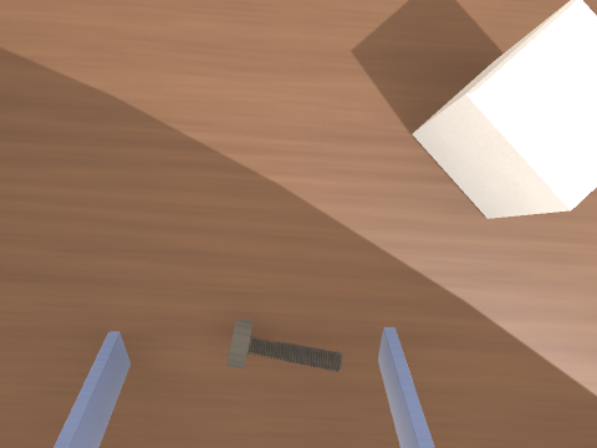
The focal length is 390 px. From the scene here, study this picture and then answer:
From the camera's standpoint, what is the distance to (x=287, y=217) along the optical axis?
5.03 inches

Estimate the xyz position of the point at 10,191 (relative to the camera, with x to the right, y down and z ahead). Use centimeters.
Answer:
(-9.4, -1.1, 12.2)

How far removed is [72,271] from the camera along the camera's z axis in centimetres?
12.2

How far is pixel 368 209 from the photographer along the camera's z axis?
0.130 m

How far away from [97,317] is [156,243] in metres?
0.030

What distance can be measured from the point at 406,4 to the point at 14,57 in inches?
5.21

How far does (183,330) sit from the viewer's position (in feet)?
0.406

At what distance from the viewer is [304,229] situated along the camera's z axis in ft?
0.420

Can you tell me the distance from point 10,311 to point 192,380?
6.2 cm

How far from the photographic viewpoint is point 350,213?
0.424 ft

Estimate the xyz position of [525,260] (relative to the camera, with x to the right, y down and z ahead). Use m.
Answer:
(0.076, 0.012, 0.133)

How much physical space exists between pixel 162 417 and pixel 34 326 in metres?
0.050

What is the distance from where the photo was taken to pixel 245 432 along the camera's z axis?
124mm

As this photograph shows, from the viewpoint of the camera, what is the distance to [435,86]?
133mm
